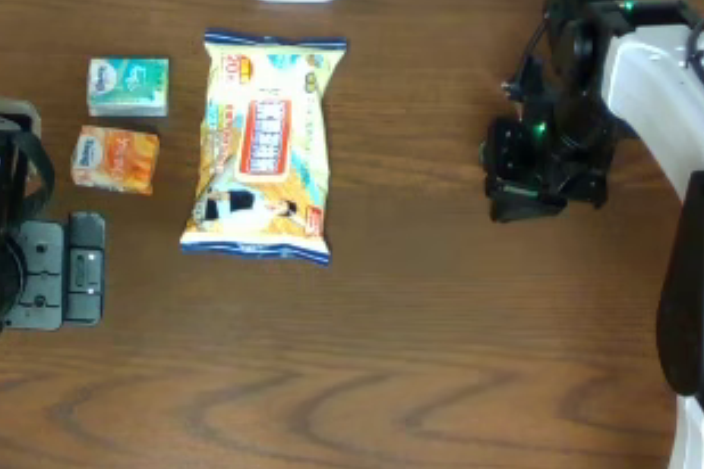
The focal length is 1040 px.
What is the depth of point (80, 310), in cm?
61.9
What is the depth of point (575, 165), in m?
0.82
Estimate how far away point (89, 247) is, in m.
0.62
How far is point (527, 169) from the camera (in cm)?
85.5
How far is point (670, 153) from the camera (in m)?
0.63
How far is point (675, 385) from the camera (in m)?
0.58
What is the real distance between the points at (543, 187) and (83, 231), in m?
0.41
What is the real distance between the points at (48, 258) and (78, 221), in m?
0.03
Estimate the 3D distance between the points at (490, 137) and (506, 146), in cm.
1.7
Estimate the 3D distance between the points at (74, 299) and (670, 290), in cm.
34.2
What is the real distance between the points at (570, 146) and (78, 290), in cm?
41.2
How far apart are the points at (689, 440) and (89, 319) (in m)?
0.36
